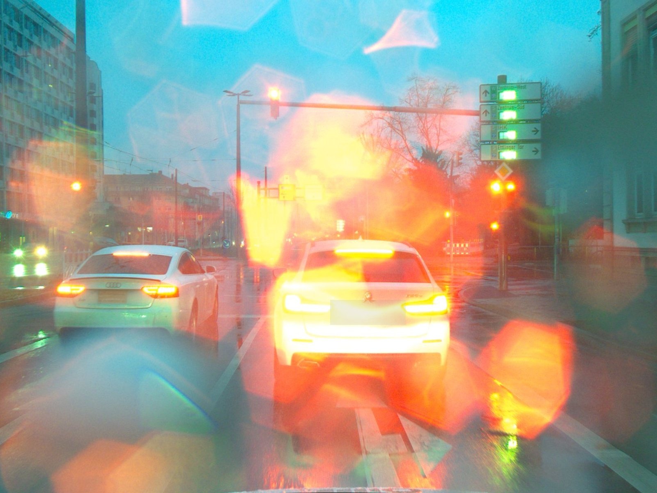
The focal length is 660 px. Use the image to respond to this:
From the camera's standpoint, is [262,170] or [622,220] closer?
[622,220]

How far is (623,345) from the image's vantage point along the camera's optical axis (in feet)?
30.9

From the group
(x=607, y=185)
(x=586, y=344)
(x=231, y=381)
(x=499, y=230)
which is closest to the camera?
(x=499, y=230)

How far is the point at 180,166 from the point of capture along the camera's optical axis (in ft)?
168

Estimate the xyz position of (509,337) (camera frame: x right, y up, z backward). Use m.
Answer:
(1.68, -0.81, -6.13)

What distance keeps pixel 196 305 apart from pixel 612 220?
1681cm

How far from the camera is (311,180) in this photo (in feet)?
238

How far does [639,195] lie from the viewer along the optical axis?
20.3m

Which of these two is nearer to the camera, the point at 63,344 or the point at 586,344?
the point at 63,344

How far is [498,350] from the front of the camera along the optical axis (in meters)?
6.11

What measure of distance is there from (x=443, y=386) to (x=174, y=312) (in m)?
3.93

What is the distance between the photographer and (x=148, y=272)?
8.60 meters

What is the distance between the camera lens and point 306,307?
20.4ft

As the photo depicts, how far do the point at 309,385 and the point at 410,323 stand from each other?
42.7 inches

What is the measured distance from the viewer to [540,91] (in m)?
19.5

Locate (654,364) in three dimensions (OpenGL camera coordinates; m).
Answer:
(4.08, -1.40, -8.27)

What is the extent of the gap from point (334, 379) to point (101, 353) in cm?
377

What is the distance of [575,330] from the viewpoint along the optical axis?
35.6ft

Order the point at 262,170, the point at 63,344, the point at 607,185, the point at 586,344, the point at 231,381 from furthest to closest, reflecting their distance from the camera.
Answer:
the point at 262,170 > the point at 607,185 > the point at 586,344 > the point at 63,344 > the point at 231,381

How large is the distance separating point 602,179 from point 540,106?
8.87ft

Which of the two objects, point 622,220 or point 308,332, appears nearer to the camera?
point 308,332

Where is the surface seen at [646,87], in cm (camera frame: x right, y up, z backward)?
(921, 438, -1909)

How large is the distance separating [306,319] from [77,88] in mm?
18127
